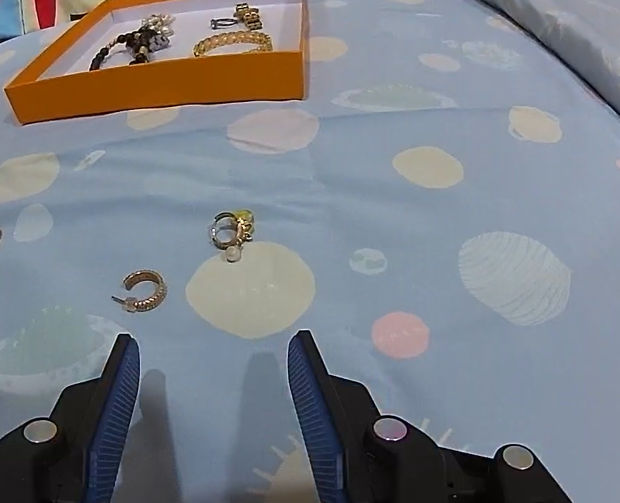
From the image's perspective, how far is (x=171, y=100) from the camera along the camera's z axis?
9.90 inches

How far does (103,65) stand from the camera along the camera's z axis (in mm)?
314

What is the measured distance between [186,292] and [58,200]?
3.95 inches

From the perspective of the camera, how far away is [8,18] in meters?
0.433

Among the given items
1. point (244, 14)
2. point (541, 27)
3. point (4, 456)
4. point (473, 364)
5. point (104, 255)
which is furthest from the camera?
point (244, 14)

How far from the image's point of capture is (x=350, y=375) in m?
0.140

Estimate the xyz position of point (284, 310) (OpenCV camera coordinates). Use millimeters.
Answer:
(-9, 21, 157)

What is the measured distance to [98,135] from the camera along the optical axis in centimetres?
24.0

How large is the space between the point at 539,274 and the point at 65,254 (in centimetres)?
20.4

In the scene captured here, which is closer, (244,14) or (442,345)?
(442,345)

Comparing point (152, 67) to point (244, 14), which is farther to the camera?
point (244, 14)

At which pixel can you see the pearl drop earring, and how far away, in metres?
[228,228], 0.185 metres

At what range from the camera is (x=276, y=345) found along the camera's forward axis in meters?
0.148

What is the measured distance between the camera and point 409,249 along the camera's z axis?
0.174 m

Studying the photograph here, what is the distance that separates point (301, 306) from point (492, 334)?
0.071 meters

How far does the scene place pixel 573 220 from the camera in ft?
0.598

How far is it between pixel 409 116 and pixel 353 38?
119 millimetres

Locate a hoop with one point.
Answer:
(144, 290)

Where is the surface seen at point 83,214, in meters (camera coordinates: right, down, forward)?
(-0.108, -0.018, 0.194)
